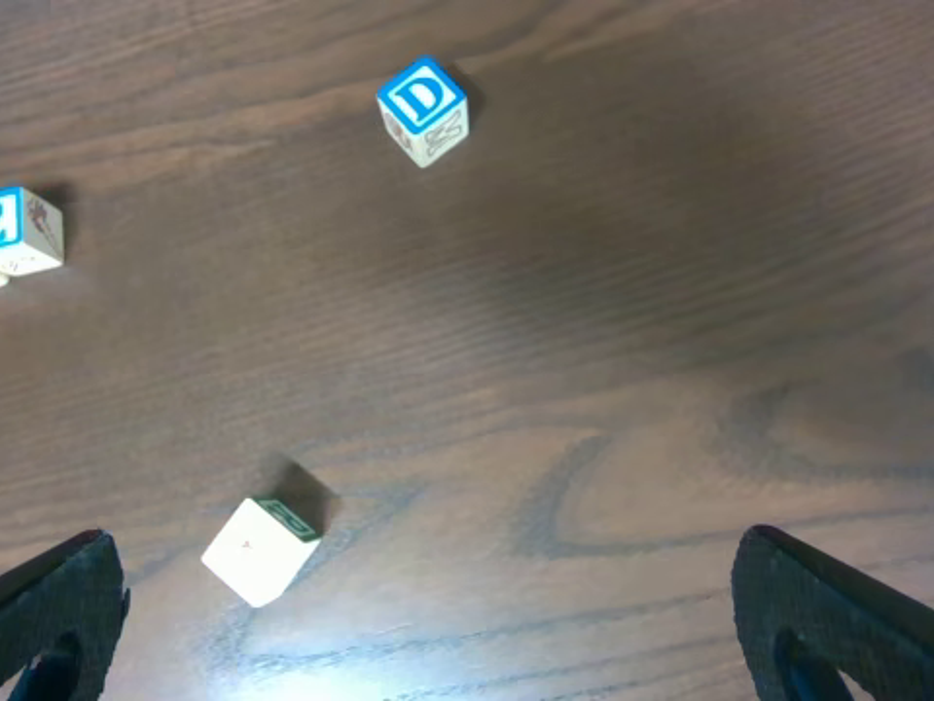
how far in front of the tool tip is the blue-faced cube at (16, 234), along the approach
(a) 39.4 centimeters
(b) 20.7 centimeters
b
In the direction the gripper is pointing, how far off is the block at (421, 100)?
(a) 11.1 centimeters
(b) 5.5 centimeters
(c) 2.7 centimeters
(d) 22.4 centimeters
d
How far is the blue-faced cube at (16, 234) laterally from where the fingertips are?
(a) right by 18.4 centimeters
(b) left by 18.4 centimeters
b
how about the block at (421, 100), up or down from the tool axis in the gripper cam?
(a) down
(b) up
b
